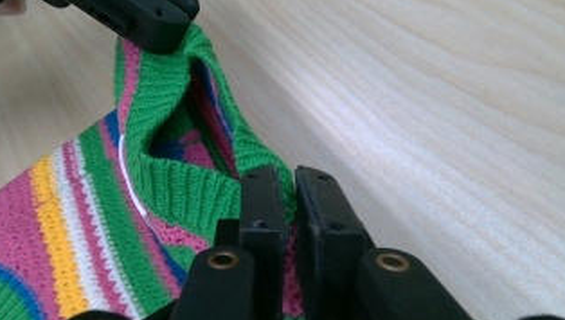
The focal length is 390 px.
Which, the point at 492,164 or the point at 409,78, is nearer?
the point at 492,164

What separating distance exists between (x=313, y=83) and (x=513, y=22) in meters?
0.089

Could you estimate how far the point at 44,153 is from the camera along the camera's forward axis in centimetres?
21.4

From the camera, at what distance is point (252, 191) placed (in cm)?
9.0

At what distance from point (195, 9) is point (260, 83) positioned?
56 millimetres

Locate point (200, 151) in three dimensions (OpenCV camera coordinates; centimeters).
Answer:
(-3.8, -0.4, 17.9)

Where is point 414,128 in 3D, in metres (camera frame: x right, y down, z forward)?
(0.055, -0.013, 0.172)

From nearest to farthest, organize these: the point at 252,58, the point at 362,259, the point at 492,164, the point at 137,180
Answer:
the point at 362,259 < the point at 137,180 < the point at 492,164 < the point at 252,58

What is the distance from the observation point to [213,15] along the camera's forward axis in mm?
227

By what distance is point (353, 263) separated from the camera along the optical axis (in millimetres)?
75

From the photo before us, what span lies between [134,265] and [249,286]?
0.127 m

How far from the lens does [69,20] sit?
0.844 feet

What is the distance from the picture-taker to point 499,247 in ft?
0.484

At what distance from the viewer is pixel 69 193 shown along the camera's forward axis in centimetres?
19.5

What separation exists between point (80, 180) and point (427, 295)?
0.187 metres

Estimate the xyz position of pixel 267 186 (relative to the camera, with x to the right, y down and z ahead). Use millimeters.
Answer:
(-4, 6, 92)

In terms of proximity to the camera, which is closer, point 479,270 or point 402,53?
point 479,270

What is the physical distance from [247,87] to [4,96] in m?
0.172

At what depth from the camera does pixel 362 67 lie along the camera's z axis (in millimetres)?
190

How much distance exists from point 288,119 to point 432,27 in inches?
3.11

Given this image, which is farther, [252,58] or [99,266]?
[252,58]

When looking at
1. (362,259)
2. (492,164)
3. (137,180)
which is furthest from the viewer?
(492,164)

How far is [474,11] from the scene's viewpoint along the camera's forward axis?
0.618 feet
